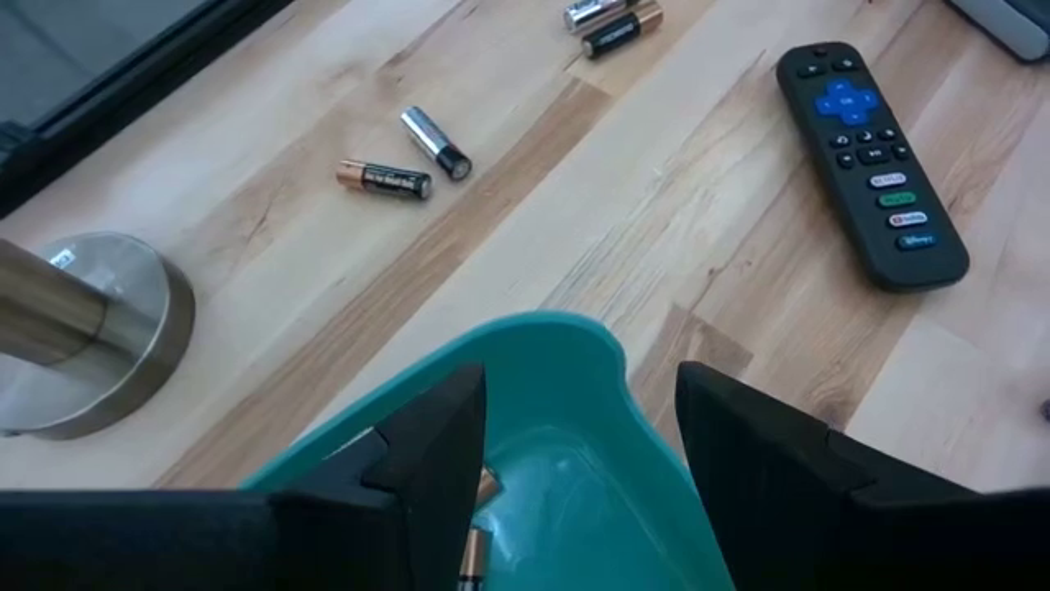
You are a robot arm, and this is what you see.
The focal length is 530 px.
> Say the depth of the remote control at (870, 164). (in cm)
23.8 cm
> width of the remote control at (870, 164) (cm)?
4.2 cm
